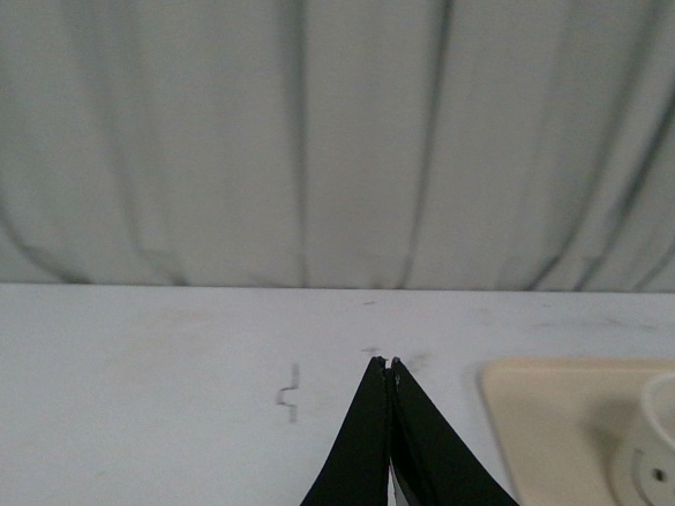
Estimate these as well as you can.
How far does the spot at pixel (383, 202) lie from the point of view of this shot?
47.8 centimeters
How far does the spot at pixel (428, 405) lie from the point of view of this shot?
8.2 centimeters
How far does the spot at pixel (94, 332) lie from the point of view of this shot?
48.7 centimeters
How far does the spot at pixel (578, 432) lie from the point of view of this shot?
38.7 centimeters
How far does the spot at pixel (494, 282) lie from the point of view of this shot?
55.8 centimeters
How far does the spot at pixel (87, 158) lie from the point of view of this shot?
44.7 centimeters
